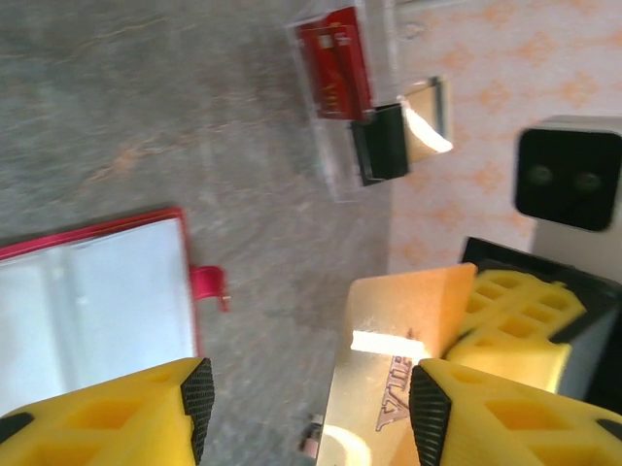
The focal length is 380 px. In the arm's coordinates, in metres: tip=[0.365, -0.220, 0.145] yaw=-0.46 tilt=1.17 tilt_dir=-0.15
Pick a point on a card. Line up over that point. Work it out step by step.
Card: pixel (389, 374)
Spot straight below the gripper: (15, 306)
Error right in the picture ≈ 0.020 m
Error up in the picture ≈ -0.007 m
Picture right, in the arm's axes = (cos(yaw), sin(yaw)) = (cos(-0.46), sin(-0.46)) = (0.896, -0.444)
Picture up, in the arm's axes = (-sin(yaw), cos(yaw)) = (0.444, 0.896)
Move = error right × picture right + error up × picture up = 0.020 × (0.896, -0.444) + (-0.007) × (0.444, 0.896) = (0.015, -0.015) m
Goal = tip + move = (0.365, -0.220) + (0.015, -0.015) = (0.380, -0.235) m
Length of the move = √(0.015² + (-0.015)²) = 0.021 m
Lined up to begin with (within 0.02 m)? 0.021 ≥ 0.02, so no
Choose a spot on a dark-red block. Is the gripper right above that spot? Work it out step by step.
Dark-red block: pixel (333, 60)
Spot straight below the gripper: (15, 306)
Error right in the picture ≈ 0.256 m
Error up in the picture ≈ 0.145 m
Picture right, in the arm's axes = (cos(yaw), sin(yaw)) = (cos(-0.46), sin(-0.46)) = (0.896, -0.444)
Picture up, in the arm's axes = (-sin(yaw), cos(yaw)) = (0.444, 0.896)
Move = error right × picture right + error up × picture up = 0.256 × (0.896, -0.444) + 0.145 × (0.444, 0.896) = (0.294, 0.016) m
Goal = tip + move = (0.365, -0.220) + (0.294, 0.016) = (0.659, -0.204) m
Length of the move = √(0.294² + 0.016²) = 0.294 m
Lined up (within 0.02 m)? 0.294 ≥ 0.02, so no
